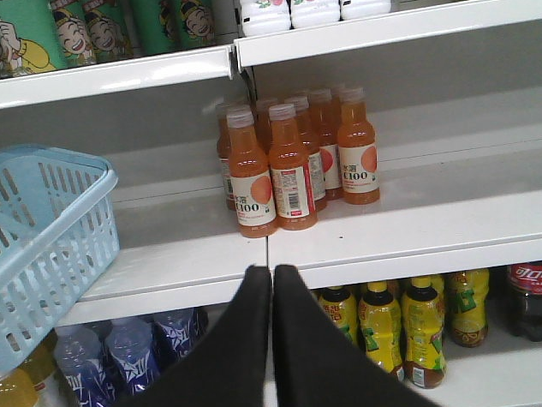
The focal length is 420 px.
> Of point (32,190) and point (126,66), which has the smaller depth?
Point (126,66).
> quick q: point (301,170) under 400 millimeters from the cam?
No.
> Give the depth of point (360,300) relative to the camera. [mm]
701 millimeters.
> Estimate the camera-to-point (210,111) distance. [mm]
841 millimeters.
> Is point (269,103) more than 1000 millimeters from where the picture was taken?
No.
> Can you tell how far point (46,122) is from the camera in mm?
844 millimeters.
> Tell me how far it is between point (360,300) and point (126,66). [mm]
495 millimeters.
